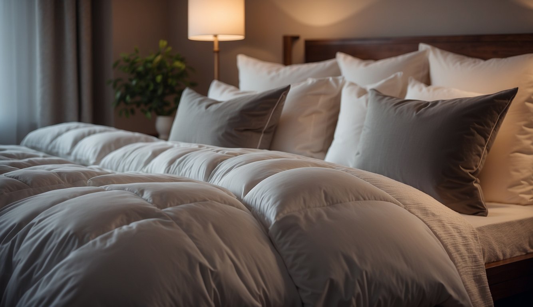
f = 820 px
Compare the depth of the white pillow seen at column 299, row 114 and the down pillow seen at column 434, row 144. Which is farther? The white pillow.
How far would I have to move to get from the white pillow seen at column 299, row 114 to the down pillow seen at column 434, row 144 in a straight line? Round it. Approximately 0.89 metres.
